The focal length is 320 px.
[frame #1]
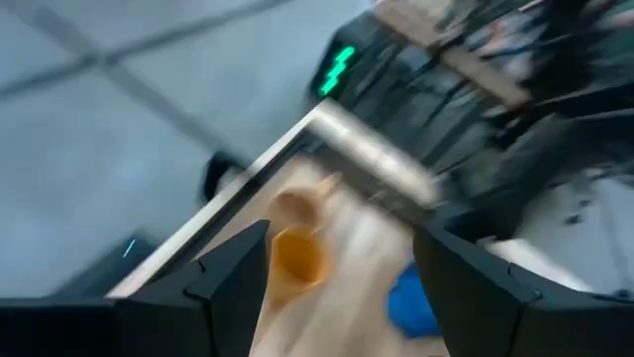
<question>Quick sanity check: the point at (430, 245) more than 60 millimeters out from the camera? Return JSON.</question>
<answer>{"estimate": true}</answer>
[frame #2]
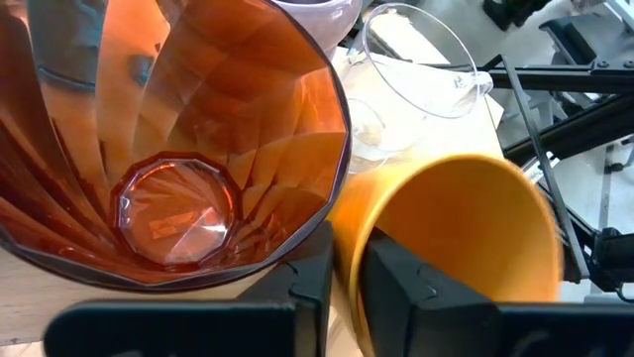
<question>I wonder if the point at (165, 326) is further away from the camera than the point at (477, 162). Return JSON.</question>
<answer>{"estimate": false}</answer>
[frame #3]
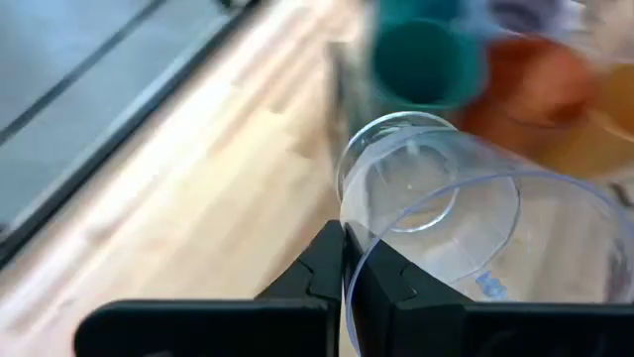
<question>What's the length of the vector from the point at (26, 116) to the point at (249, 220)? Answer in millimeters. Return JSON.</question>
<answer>{"estimate_mm": 1844}</answer>
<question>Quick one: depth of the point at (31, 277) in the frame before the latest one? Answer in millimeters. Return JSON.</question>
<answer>{"estimate_mm": 141}</answer>
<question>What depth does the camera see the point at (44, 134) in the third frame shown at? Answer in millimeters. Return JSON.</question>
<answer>{"estimate_mm": 1577}</answer>
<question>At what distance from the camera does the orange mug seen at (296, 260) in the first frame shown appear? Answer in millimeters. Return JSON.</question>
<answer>{"estimate_mm": 415}</answer>
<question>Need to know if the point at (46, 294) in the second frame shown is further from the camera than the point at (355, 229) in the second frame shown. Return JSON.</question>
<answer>{"estimate": true}</answer>
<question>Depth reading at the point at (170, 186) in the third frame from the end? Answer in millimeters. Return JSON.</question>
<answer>{"estimate_mm": 1425}</answer>
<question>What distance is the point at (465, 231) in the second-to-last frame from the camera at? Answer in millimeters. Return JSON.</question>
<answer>{"estimate_mm": 124}</answer>
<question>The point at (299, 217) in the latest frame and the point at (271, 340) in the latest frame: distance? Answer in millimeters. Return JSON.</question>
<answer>{"estimate_mm": 440}</answer>
